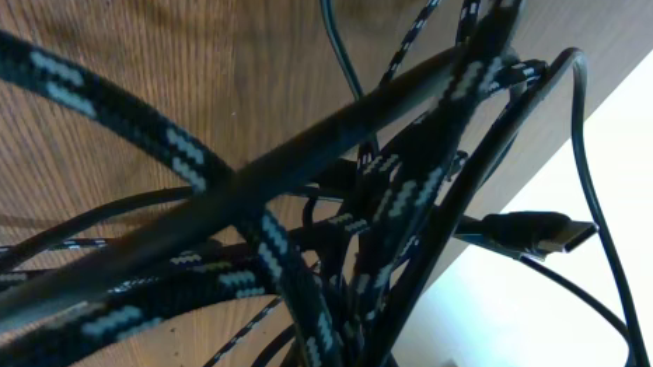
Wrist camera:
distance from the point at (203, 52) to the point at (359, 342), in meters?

Estimated: 0.108 m.

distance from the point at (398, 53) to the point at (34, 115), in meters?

Estimated: 0.139 m.

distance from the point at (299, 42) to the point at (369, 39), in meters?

Estimated: 0.035 m.

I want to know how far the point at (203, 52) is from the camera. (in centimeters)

Roughly 14.9 cm from the viewpoint.

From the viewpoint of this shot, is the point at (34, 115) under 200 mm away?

Yep

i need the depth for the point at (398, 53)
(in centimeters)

The point at (398, 53) sits about 20.2 cm away.

